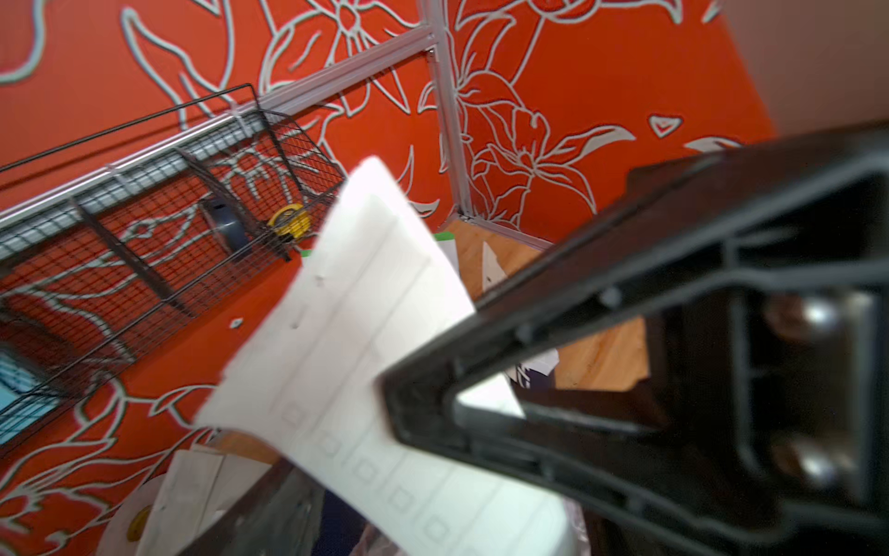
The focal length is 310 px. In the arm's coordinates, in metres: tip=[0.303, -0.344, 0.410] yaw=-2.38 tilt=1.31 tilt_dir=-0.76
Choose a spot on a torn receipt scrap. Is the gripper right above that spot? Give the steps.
Torn receipt scrap: pixel (375, 296)
Spot straight below the gripper: (450, 445)
Offset right in the image ≈ -0.005 m
Offset up in the image ≈ 0.008 m
Image right, in the arm's axes = (cos(yaw), sin(yaw)) = (cos(-2.38), sin(-2.38)) = (-0.724, -0.690)
Image up, in the arm's axes = (-sin(yaw), cos(yaw)) = (0.690, -0.724)
Move = offset right × image right + offset up × image up = -0.005 × (-0.724, -0.690) + 0.008 × (0.690, -0.724) = (0.009, -0.002) m
Goal = tip + move = (0.303, -0.344) + (0.009, -0.002) = (0.312, -0.346) m
Length of the move = √(0.009² + (-0.002)²) = 0.009 m
Lined up (within 0.02 m)? 0.009 < 0.02, so yes
